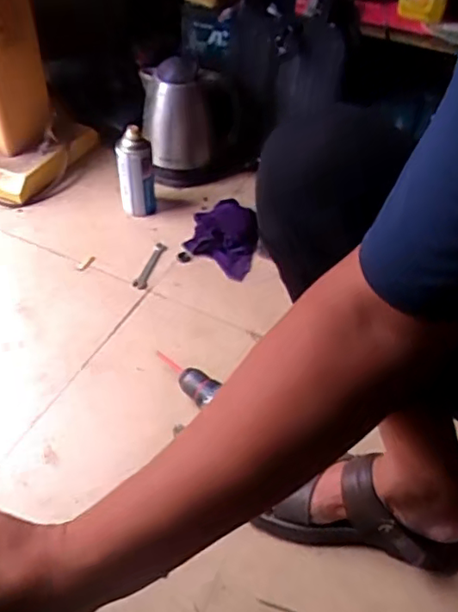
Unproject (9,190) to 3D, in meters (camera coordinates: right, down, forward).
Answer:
(-0.436, -0.228, 1.185)

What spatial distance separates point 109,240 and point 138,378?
316 millimetres

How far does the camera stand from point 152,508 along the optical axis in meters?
0.362

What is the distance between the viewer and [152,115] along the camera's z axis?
117.4 cm

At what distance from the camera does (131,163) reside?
1.106 meters

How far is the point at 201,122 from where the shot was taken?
1220 mm

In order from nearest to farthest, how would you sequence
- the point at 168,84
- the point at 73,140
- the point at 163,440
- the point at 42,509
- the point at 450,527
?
1. the point at 450,527
2. the point at 42,509
3. the point at 163,440
4. the point at 168,84
5. the point at 73,140

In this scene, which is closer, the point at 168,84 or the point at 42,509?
the point at 42,509

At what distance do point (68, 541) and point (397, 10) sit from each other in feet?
4.111

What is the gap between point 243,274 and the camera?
1.086 metres

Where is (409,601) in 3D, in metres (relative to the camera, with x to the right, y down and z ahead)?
(0.212, 0.345, 0.705)

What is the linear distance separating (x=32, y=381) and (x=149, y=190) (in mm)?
456

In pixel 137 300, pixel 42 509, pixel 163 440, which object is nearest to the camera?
pixel 42 509

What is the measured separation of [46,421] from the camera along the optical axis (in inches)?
33.72

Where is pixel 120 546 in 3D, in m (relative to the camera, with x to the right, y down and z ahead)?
(-0.063, 0.139, 0.353)

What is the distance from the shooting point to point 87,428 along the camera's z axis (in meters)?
0.859

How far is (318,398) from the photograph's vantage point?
0.373 meters

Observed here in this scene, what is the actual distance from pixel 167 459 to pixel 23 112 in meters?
1.318

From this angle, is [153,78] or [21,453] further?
[153,78]

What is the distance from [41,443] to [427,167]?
26.86 inches

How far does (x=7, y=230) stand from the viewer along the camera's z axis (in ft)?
3.705

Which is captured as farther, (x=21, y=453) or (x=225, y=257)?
(x=225, y=257)

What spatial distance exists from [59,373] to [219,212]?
1.408ft
